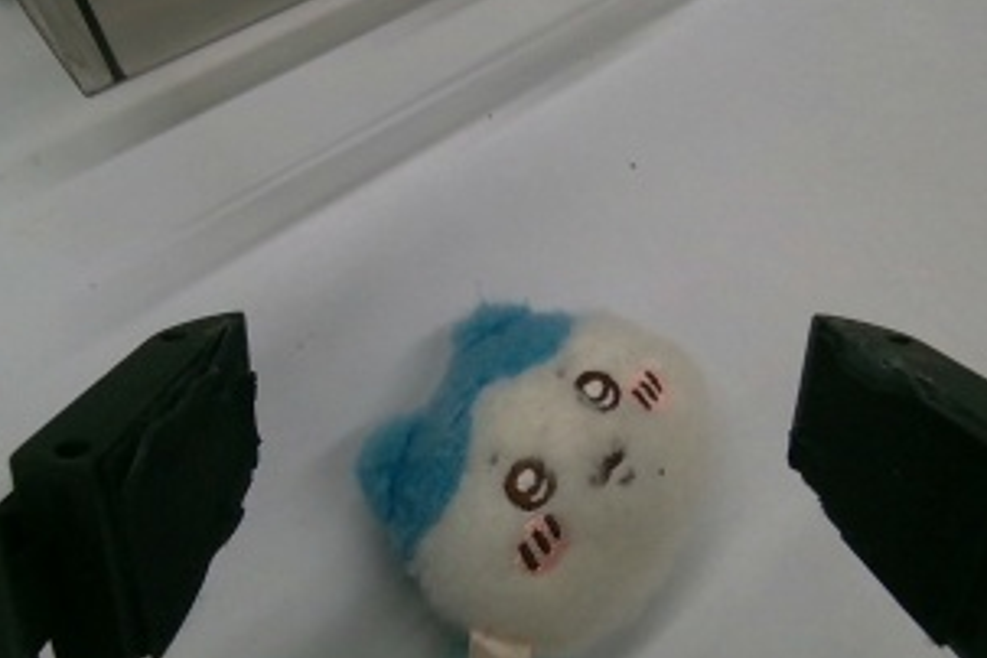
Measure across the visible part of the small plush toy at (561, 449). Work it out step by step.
Actual span ~ 6.3 cm
Opposite edges: (436, 609), (652, 335)
Span in pixels = sqrt((652 - 436)**2 + (609 - 335)**2) = 349 px
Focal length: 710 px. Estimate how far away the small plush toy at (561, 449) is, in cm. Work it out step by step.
Distance from the camera = focal length * actual span / span in pixels = 710 * 6.3 / 349 = 12.8 cm
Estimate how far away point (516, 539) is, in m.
0.115
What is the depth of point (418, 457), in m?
0.123
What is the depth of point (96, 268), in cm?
15.5
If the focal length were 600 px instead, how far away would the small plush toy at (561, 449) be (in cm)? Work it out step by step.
Distance from the camera = focal length * actual span / span in pixels = 600 * 6.3 / 349 = 10.8 cm
